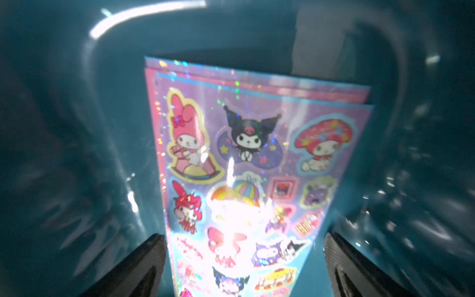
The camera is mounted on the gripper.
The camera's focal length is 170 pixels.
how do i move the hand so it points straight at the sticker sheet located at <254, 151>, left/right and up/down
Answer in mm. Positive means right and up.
5, 53
